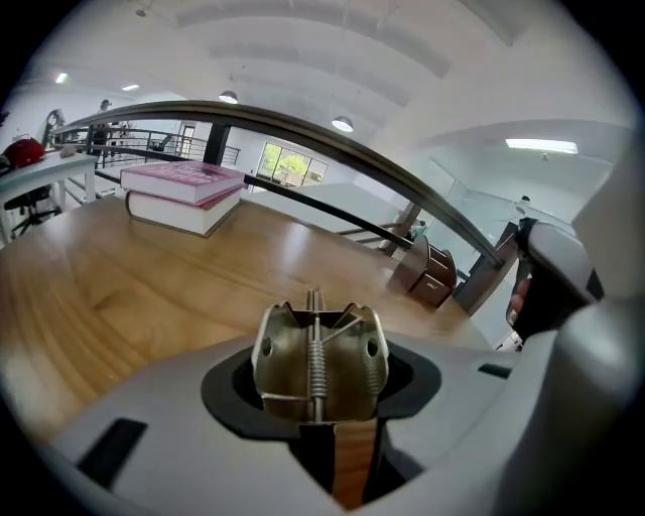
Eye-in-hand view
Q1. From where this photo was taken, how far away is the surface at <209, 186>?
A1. ~0.182 m

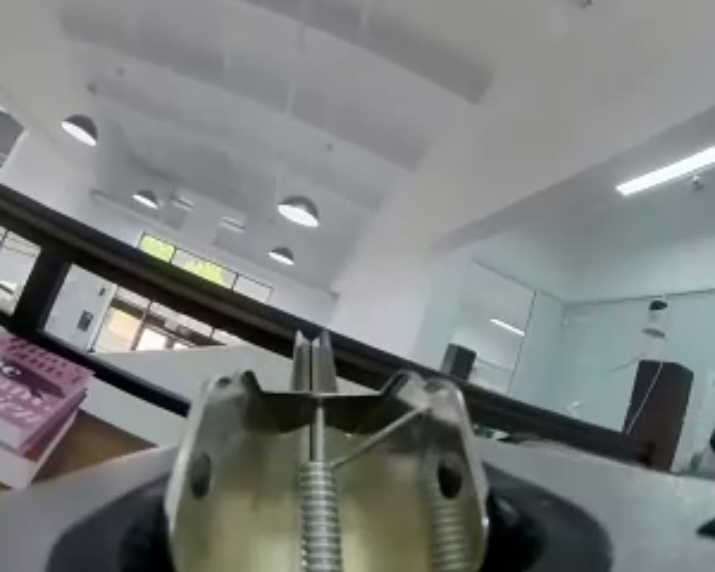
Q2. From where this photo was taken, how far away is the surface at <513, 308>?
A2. ~4.167 m

